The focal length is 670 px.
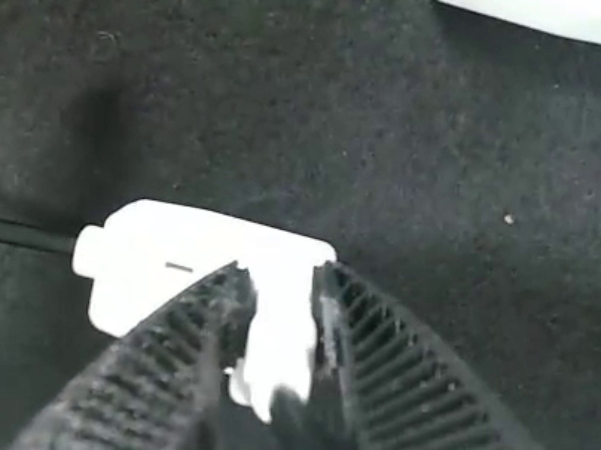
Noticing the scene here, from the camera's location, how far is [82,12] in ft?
0.532

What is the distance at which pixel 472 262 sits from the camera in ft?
0.508

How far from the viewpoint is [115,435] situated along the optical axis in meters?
0.090

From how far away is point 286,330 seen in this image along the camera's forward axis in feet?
0.401

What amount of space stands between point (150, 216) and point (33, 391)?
0.184 ft

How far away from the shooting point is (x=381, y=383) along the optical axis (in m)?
0.099

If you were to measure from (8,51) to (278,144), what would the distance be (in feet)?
0.229

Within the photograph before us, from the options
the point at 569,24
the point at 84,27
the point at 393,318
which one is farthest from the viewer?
the point at 84,27

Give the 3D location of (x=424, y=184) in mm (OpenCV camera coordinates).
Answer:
(29, -9, 155)

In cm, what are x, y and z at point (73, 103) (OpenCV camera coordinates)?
(-5.4, -2.9, 16.3)

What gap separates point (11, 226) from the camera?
166mm

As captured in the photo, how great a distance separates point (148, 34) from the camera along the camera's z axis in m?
0.160

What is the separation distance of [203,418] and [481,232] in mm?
84

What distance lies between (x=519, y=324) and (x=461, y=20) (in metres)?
0.071

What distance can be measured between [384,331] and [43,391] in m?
0.097

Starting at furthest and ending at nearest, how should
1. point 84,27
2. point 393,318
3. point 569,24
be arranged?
point 84,27 → point 569,24 → point 393,318

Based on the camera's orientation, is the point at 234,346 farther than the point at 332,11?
No

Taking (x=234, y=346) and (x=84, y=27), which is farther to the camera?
(x=84, y=27)

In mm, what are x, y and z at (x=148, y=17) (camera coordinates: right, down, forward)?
(-36, -50, 160)

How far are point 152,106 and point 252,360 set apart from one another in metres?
0.072

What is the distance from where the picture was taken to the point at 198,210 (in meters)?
0.153

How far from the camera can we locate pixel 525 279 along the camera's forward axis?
0.504ft
